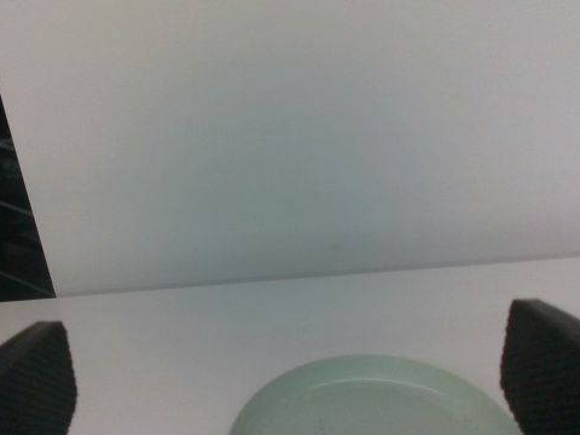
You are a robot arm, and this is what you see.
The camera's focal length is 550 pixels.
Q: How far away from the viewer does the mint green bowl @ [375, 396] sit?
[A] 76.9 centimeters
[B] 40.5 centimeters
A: [B]
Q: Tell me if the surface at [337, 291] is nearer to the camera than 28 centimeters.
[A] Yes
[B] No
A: [B]
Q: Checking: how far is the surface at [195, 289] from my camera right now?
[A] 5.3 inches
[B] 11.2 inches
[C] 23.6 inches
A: [C]
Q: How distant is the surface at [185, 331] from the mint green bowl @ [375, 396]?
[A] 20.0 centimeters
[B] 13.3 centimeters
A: [A]
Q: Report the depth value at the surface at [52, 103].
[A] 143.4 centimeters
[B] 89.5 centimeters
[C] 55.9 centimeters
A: [C]
